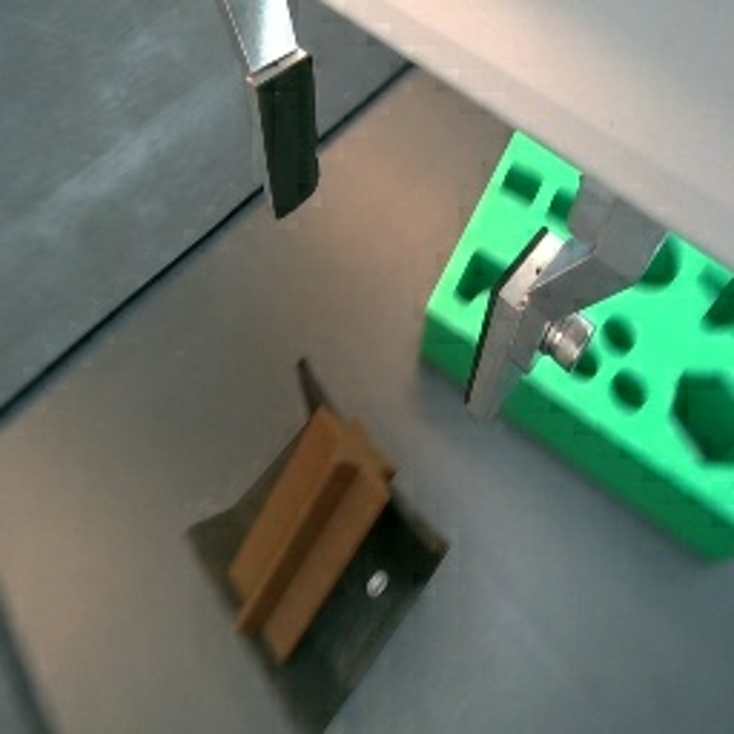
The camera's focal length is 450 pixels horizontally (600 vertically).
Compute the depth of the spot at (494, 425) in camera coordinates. 33.5 cm
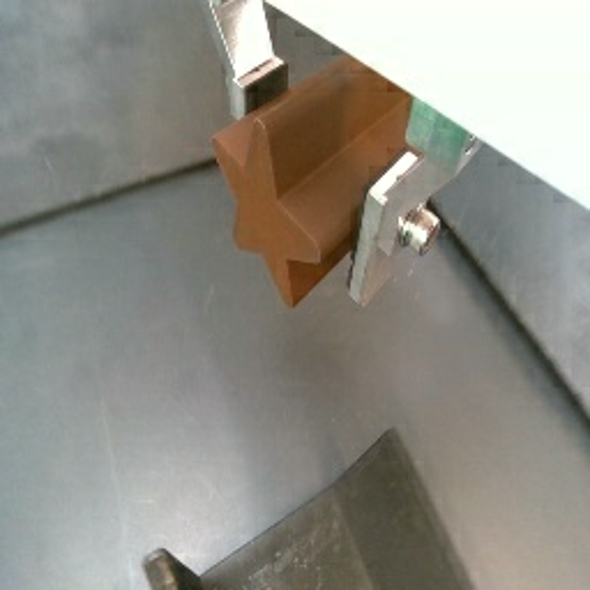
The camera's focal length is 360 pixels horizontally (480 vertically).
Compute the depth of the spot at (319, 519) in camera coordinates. 17.7 cm
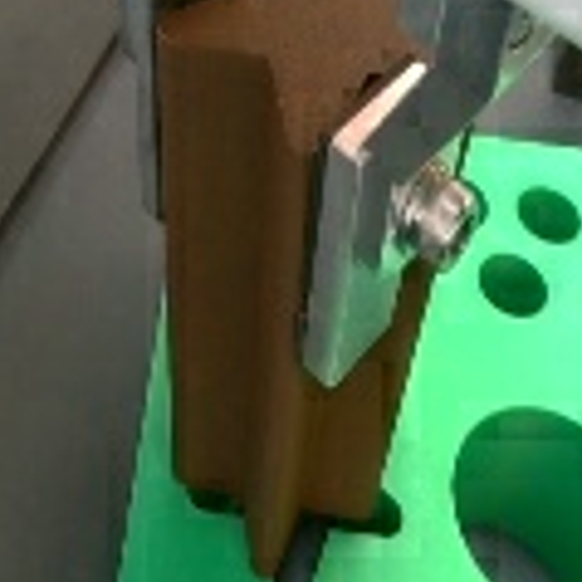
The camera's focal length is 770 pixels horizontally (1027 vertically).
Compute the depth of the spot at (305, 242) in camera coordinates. 13.9 cm
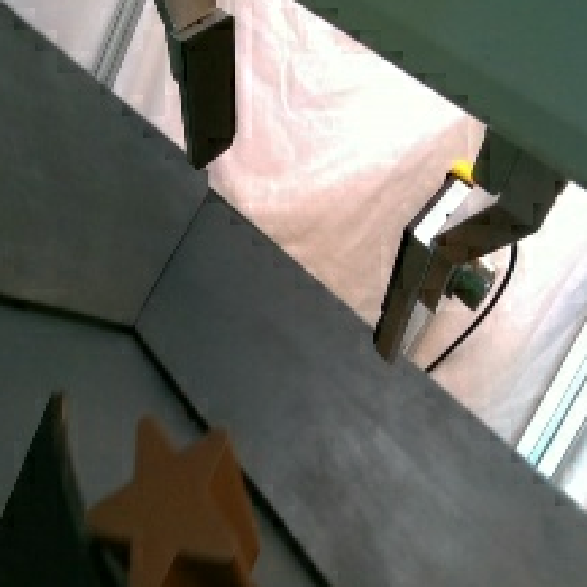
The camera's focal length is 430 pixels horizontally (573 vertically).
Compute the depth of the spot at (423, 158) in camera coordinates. 56.7 cm
